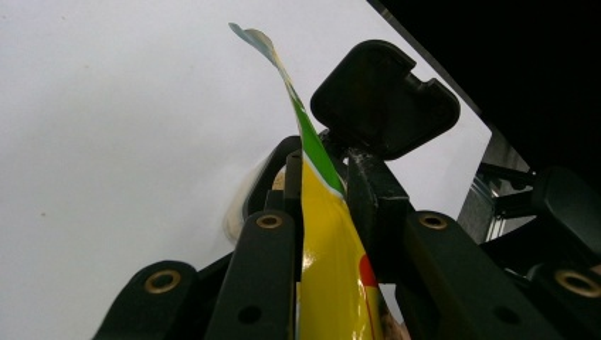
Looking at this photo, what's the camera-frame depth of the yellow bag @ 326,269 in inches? 2.9 in
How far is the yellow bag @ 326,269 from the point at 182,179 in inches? 8.1 in
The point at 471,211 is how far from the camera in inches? 52.9 in
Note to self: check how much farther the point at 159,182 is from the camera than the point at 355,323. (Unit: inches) 7.0 in
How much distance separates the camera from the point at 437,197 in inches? 14.3 in
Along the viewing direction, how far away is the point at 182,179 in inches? 9.9 in
